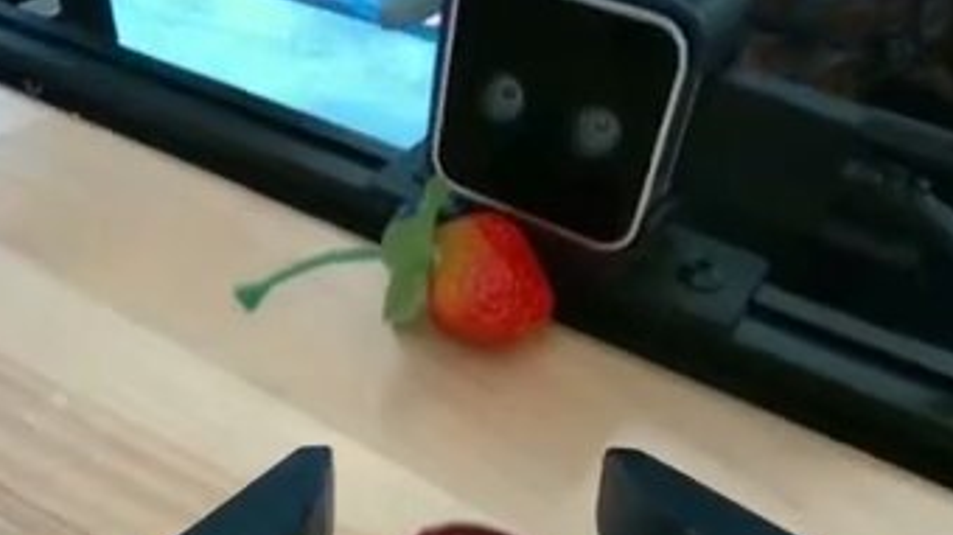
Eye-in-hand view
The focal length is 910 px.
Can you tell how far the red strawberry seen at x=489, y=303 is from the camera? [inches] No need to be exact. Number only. 6
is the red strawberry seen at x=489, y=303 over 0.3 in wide yes
